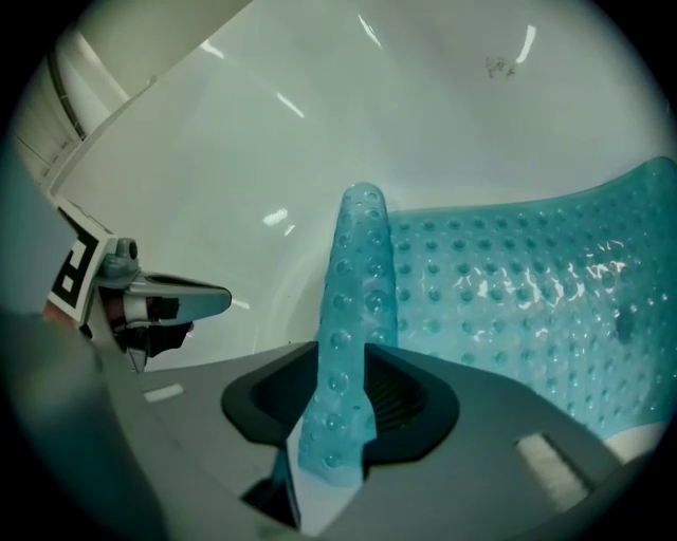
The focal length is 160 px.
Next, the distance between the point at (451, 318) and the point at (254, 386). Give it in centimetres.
Around 20.6 centimetres, point to point.
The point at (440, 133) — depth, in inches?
That's 6.5 inches.
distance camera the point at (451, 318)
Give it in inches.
Approximately 6.6 inches.
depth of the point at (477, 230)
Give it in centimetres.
19.2 centimetres.
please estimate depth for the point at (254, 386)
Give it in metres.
It's about 0.049 metres away.
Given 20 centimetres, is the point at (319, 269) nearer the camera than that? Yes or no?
No.
